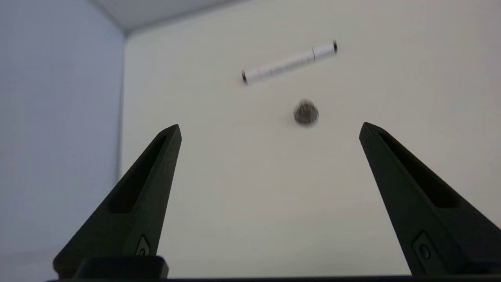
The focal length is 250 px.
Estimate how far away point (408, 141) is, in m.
0.34
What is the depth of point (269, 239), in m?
0.35
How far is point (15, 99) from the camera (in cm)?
31.4
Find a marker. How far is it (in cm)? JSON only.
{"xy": [321, 52], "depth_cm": 41.0}
